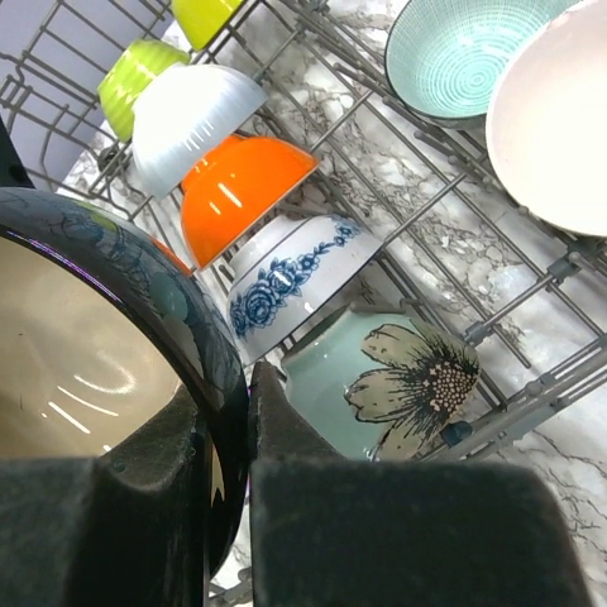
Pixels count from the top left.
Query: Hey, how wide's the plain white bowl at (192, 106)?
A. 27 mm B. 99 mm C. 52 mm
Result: B. 99 mm
